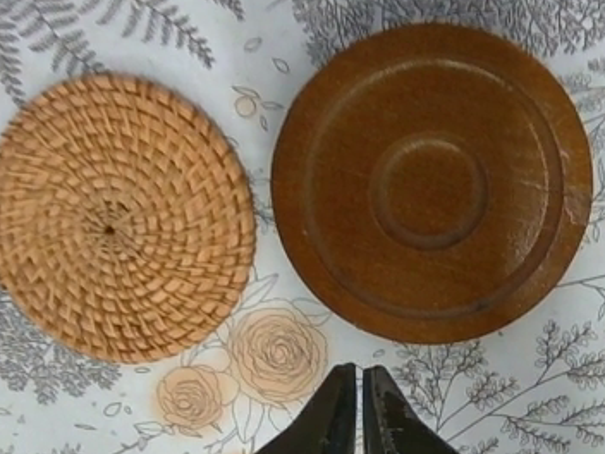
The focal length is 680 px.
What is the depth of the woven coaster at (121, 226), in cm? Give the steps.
Actual span ~ 10.4 cm
Edge pixels: (59, 339), (179, 99)
Apparent span = sqrt((179 - 59)**2 + (339 - 99)**2) = 268 px
Distance = focal length * actual span / apparent span = 680 * 10.4 / 268 = 26.4 cm
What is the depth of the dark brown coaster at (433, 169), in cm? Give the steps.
Actual span ~ 10.7 cm
Edge pixels: (412, 26), (452, 342)
Apparent span = sqrt((452 - 412)**2 + (342 - 26)**2) = 319 px
Distance = focal length * actual span / apparent span = 680 * 10.7 / 319 = 22.8 cm
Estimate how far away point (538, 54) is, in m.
0.226
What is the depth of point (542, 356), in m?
0.249
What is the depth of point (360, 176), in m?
0.233
